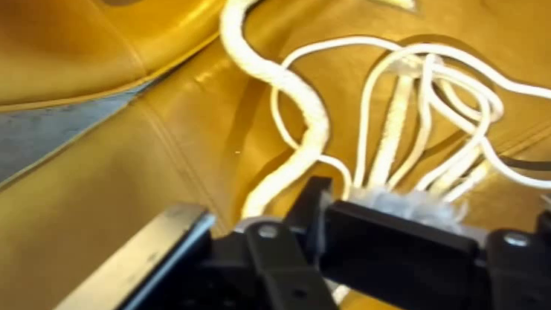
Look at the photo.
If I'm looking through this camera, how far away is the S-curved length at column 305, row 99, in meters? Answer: 0.461
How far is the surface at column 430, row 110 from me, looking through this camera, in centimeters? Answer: 45.1
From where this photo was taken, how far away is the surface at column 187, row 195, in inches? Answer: 18.9
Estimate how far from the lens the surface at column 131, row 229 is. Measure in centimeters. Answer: 42.4
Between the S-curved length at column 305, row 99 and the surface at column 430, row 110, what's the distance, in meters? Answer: 0.100
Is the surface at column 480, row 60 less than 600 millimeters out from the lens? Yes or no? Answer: yes
